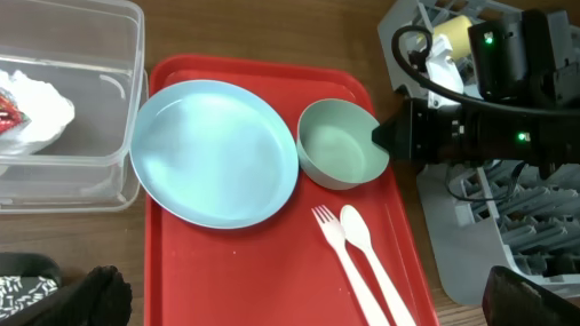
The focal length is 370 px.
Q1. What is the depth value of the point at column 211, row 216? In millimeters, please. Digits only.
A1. 394

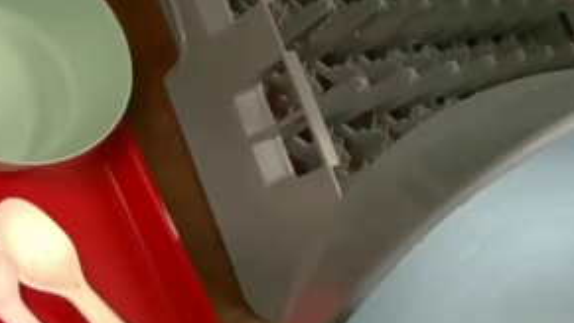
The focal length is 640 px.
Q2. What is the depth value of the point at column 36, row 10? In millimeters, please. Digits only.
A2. 345

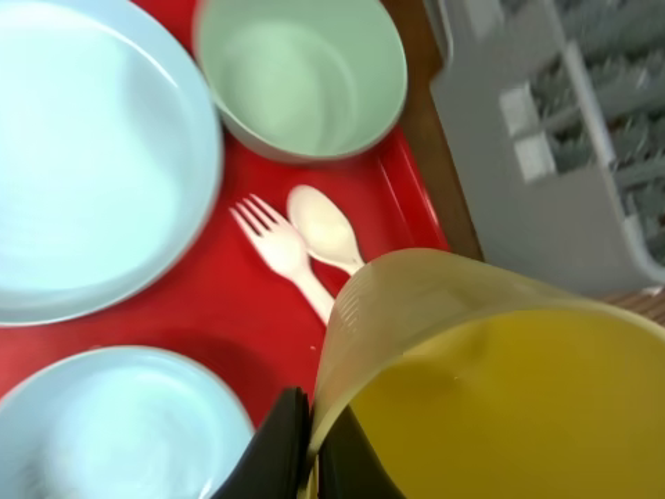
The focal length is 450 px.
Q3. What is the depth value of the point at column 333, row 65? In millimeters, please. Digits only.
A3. 298

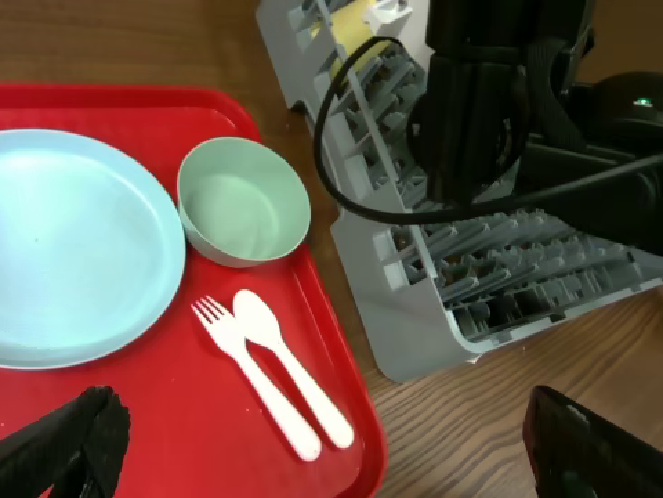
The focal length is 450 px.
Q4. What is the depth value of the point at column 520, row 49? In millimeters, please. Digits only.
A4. 197

